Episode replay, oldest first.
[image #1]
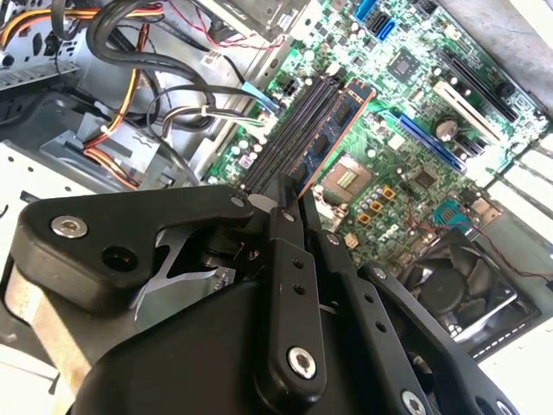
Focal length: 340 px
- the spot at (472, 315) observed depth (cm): 27
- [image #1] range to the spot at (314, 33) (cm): 28
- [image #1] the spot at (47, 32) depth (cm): 24
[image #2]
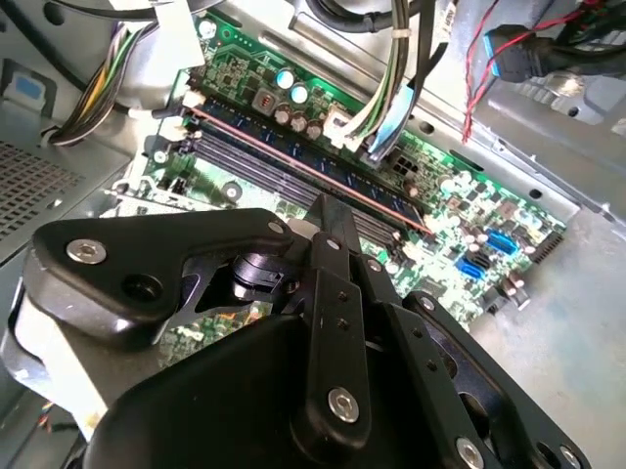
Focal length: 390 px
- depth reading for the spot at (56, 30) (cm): 19
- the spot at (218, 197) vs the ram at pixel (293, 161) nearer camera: ram at pixel (293, 161)
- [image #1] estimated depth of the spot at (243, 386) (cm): 6
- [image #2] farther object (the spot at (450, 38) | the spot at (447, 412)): spot at (450, 38)
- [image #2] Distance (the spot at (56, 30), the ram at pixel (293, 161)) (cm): 14
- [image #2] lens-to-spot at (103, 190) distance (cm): 20
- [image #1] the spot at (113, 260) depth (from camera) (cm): 7
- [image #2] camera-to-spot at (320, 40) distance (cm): 20
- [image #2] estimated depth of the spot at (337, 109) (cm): 19
